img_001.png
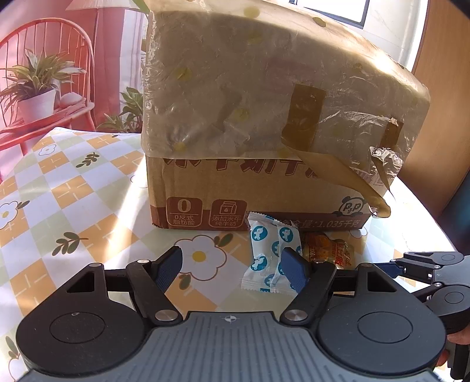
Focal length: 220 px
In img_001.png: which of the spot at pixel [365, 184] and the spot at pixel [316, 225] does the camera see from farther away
the spot at pixel [316, 225]
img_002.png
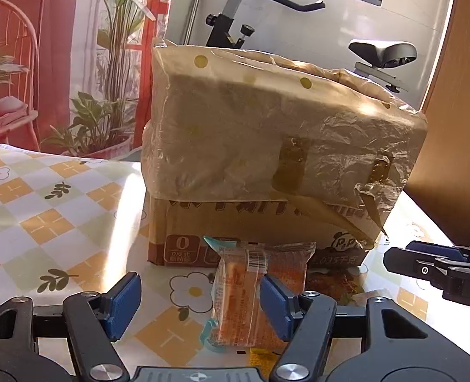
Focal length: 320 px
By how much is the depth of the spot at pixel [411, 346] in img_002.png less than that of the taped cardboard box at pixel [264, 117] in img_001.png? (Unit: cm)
9.2 cm
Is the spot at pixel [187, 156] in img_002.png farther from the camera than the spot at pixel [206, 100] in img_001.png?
yes
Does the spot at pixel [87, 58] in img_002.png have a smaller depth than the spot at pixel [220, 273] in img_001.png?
no
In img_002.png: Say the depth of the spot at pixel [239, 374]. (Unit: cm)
about 5.9 cm
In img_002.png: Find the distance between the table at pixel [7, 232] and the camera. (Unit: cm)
about 31.6 cm
